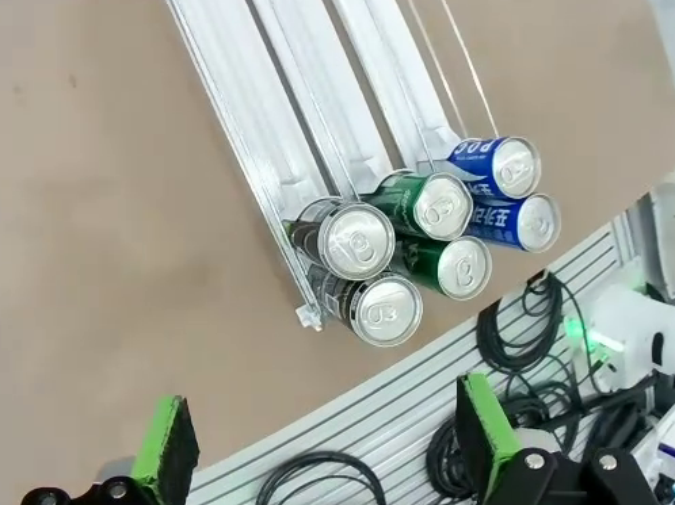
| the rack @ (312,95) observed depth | 0.454 m |
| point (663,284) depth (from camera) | 1.879 m |
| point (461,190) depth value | 0.368 m |
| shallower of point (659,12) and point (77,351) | Point (77,351) |
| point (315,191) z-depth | 0.466 m |
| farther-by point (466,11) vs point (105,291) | 0.082 m |
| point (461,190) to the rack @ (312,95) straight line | 0.179 m |
